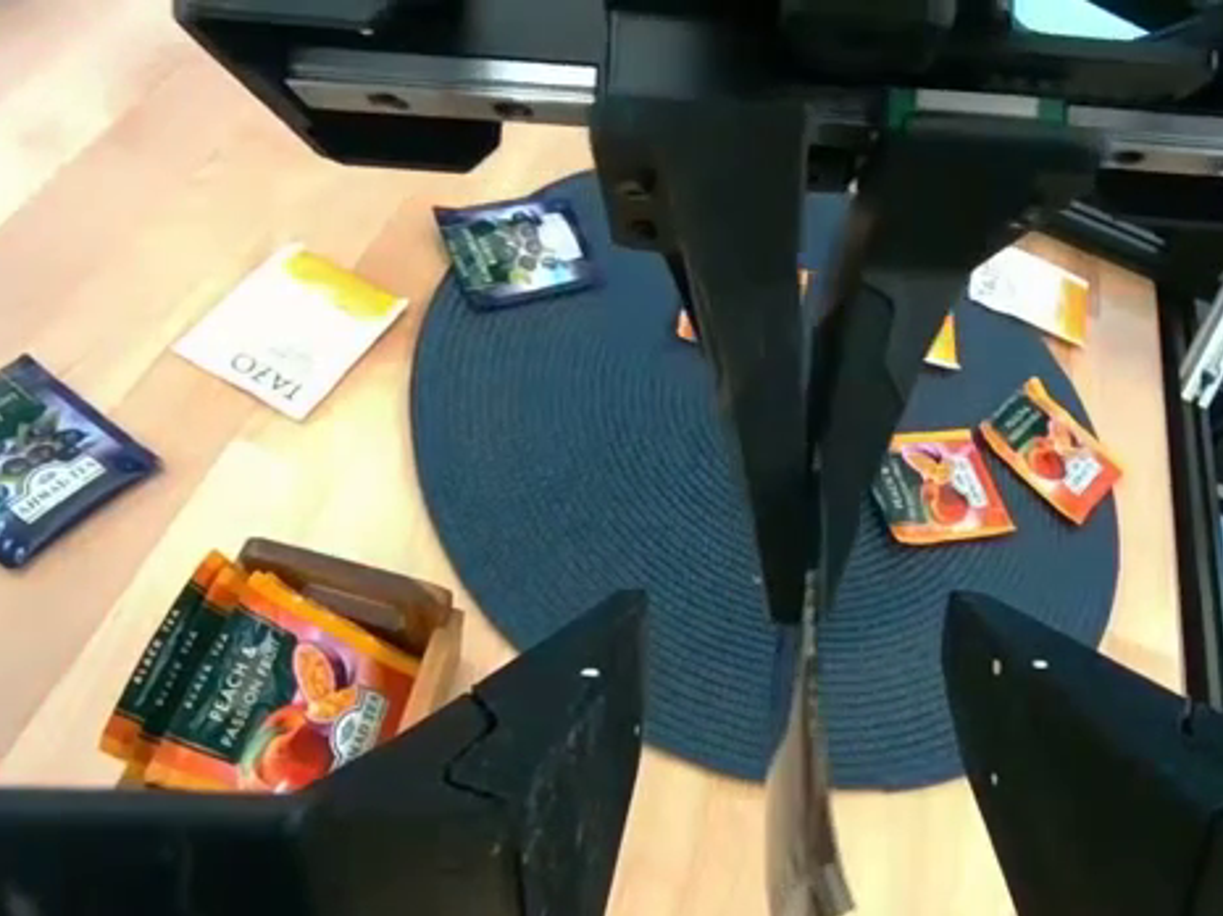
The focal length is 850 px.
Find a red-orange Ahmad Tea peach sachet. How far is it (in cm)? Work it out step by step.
Position in the image: (1040, 438)
Endpoints: (1004, 403), (1098, 498)
Span in the image = sqrt((1098 - 1004)^2 + (498 - 403)^2) = 134 px
Actual span ≈ 7.5 cm
Depth = focal length * actual span / span in the image = 850 * 7.5 / 134 = 47.6 cm
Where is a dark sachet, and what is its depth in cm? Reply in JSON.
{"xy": [11, 459], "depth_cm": 32.9}
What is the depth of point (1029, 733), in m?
0.078
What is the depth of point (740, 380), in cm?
13.1
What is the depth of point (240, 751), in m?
0.258
